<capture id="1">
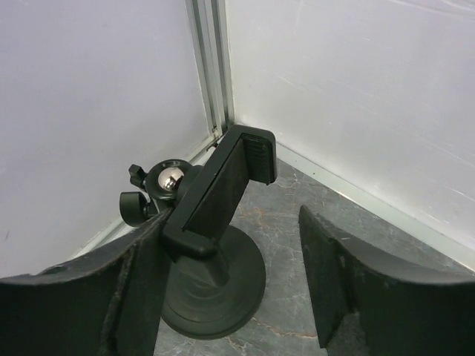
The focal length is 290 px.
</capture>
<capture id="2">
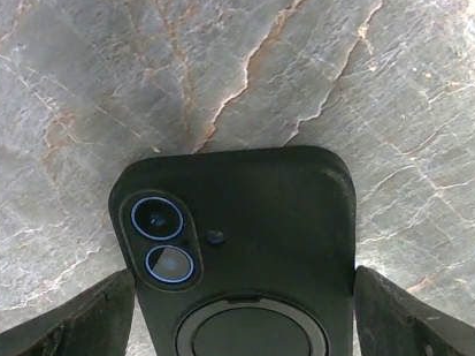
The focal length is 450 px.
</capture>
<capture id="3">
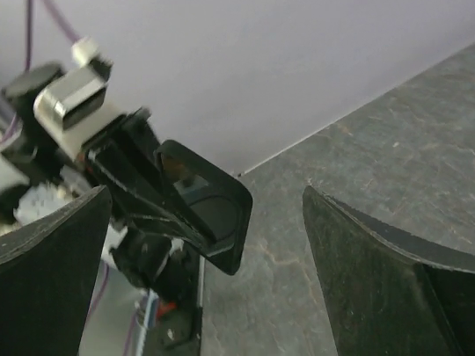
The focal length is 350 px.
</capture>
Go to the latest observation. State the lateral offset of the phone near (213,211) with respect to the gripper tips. Something like 0.004 m to the right.
